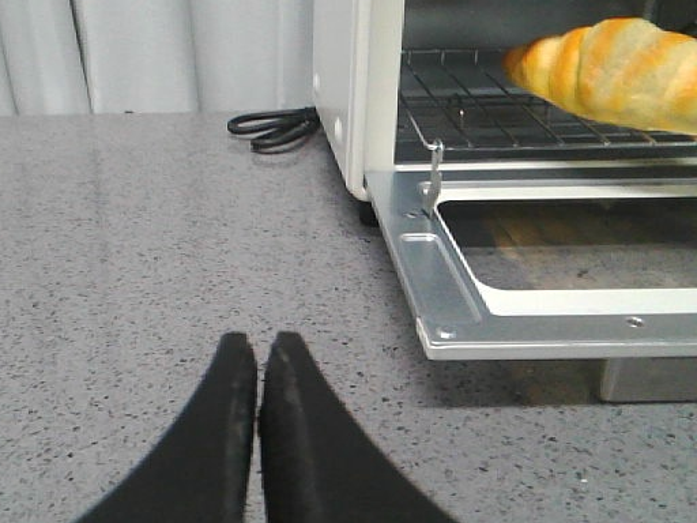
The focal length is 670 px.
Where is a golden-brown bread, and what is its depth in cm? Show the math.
Location: (622, 71)
Endpoints: (598, 120), (606, 21)
Apparent size = √((606 - 598)² + (120 - 21)²) = 99 px
Real size ≈ 5.4 cm
Depth = focal length · real size / apparent size = 670 · 5.4 / 99 = 36.5 cm
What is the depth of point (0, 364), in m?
0.303
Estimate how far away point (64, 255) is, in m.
0.396
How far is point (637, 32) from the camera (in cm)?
35.1
